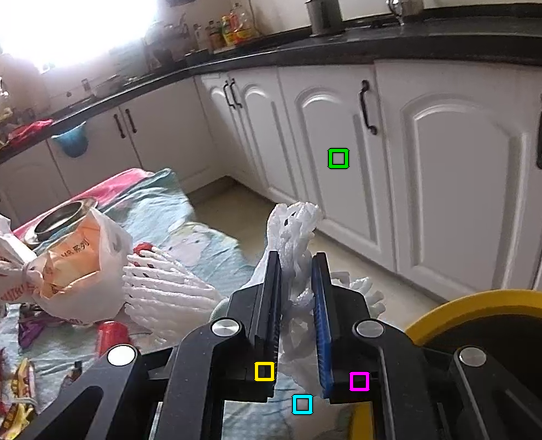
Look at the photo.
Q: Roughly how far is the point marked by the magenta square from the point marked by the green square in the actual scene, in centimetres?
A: 86.9 centimeters
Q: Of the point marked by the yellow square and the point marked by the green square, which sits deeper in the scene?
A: the point marked by the green square
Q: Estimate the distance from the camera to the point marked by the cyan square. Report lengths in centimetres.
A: 22.7 centimeters
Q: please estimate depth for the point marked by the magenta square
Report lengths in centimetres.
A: 6.8 centimeters
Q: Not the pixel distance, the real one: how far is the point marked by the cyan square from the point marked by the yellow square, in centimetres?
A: 18.8 centimeters
